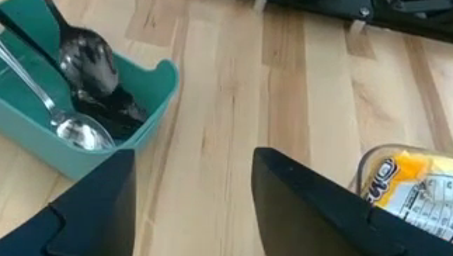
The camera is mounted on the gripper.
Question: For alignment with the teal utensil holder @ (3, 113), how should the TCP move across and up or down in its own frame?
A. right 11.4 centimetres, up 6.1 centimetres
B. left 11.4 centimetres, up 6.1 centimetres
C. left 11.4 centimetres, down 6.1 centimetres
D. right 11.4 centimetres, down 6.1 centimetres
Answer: C. left 11.4 centimetres, down 6.1 centimetres

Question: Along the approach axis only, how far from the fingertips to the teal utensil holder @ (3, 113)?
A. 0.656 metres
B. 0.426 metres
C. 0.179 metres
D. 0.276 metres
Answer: C. 0.179 metres

